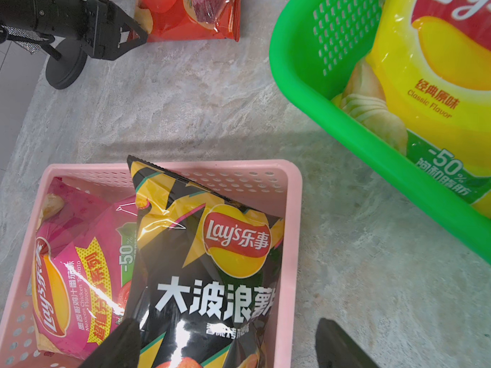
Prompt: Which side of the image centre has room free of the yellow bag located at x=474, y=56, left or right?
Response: Left

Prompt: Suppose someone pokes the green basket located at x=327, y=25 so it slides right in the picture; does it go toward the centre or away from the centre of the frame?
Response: Away from the centre

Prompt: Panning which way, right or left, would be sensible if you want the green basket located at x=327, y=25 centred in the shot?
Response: Right

